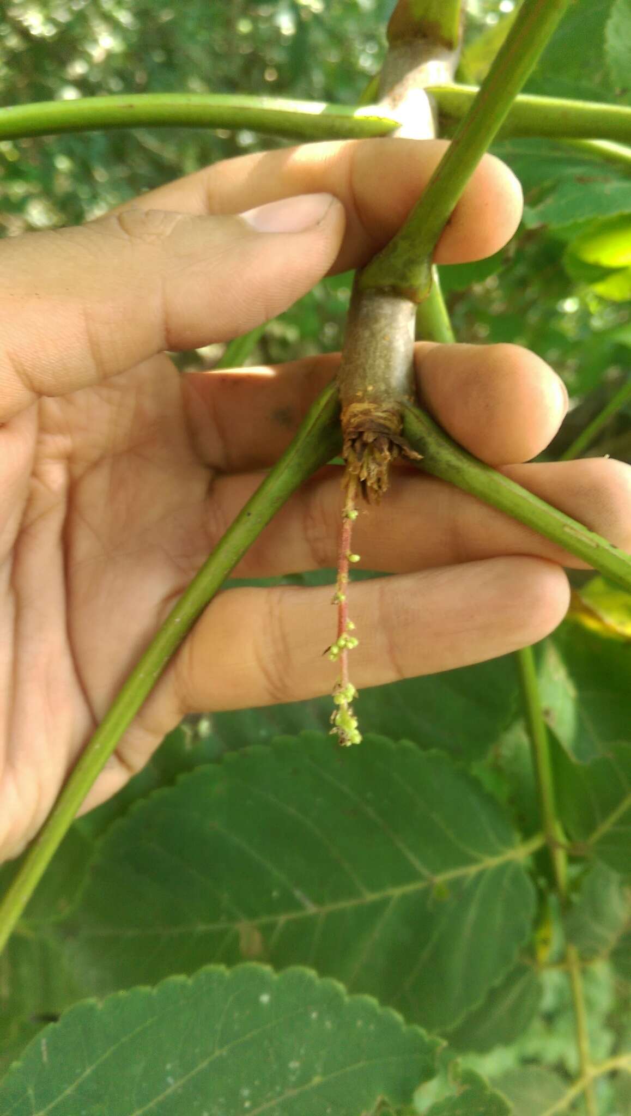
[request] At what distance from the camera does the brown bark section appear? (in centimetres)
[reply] 21.1 centimeters
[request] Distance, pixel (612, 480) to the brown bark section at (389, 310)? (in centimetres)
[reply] 4.9 centimeters
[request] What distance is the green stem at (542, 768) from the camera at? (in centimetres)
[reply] 27.1 centimeters
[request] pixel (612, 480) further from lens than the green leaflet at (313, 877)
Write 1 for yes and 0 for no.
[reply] 0
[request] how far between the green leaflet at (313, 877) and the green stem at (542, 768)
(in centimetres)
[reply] 5.8 centimeters
